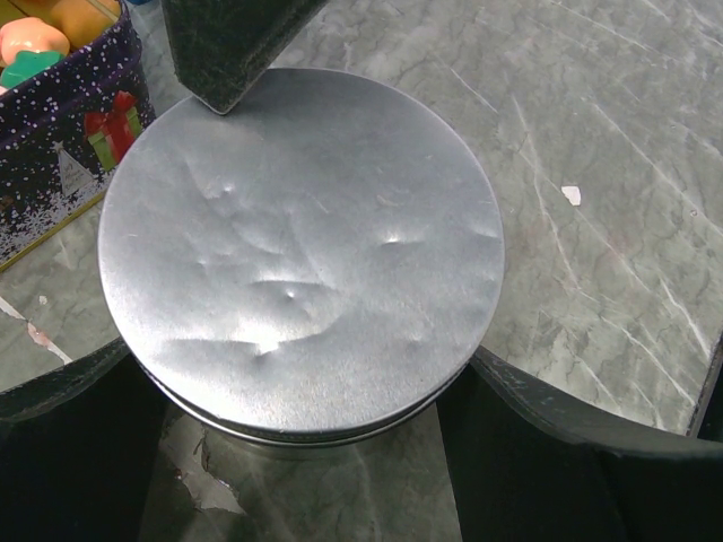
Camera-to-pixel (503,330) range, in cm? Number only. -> 17.5
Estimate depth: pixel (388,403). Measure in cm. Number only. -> 8.6
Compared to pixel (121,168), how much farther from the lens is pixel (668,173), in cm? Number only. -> 12.8
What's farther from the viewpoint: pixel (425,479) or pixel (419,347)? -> pixel (425,479)
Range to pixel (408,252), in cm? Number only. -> 9.7
